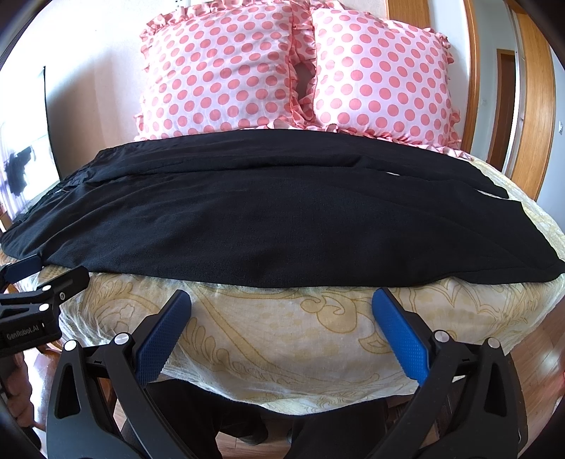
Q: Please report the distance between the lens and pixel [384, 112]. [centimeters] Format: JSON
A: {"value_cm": 39.1}
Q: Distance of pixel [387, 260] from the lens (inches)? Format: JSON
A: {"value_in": 4.9}
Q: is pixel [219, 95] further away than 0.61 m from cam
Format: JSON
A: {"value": false}
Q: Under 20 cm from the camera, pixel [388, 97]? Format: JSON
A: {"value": false}
